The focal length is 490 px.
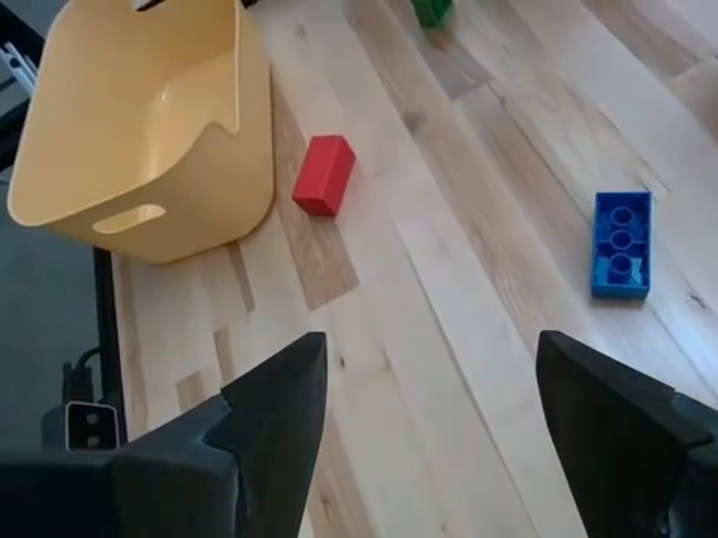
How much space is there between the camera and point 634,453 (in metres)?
0.067

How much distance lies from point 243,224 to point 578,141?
27.5 cm

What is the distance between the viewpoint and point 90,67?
489 mm

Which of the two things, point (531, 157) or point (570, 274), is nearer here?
point (570, 274)

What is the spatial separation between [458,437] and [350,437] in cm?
7.5

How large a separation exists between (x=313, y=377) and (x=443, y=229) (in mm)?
290

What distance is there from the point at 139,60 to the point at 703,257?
55.5 centimetres

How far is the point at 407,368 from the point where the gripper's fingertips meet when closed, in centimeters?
23.2

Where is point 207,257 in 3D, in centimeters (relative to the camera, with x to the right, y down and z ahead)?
(-13.8, -1.0, 45.1)

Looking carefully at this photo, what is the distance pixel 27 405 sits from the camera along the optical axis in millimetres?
1800

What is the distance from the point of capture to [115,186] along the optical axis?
48.1cm

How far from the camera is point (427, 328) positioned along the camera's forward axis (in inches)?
13.38

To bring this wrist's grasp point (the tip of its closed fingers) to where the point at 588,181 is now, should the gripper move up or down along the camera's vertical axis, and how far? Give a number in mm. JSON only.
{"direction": "up", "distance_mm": 81}

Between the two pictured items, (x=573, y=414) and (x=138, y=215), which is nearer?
(x=573, y=414)

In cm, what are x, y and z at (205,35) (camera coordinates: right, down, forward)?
(-16.4, -25.1, 52.7)

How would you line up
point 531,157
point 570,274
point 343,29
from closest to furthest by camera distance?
point 570,274 → point 531,157 → point 343,29

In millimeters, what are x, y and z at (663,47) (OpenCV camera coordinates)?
(227, -166, 348)

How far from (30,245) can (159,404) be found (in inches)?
86.40

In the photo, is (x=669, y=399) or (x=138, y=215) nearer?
(x=669, y=399)

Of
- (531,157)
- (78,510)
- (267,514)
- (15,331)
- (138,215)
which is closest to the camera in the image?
(78,510)

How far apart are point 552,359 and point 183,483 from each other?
0.072 m

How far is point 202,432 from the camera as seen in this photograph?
2.51 inches

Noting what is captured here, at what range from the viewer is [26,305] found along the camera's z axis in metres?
2.034

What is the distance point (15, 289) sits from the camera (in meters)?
2.106

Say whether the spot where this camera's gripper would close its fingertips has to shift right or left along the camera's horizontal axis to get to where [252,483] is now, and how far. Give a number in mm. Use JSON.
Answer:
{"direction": "left", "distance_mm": 30}

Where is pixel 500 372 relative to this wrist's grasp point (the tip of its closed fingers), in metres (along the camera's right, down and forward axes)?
(0.076, 0.048, 0.200)

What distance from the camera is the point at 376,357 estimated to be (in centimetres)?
34.7
